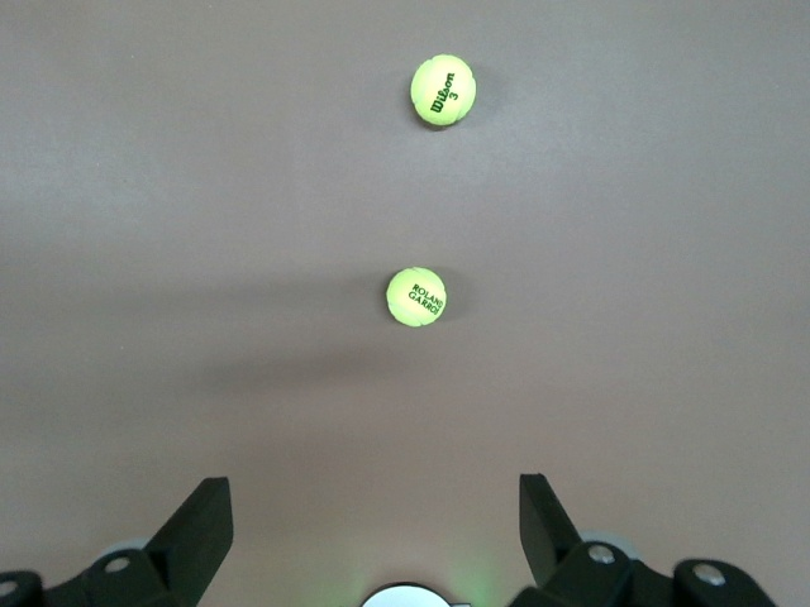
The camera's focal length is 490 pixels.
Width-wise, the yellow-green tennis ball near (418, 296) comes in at 6.8 centimetres.
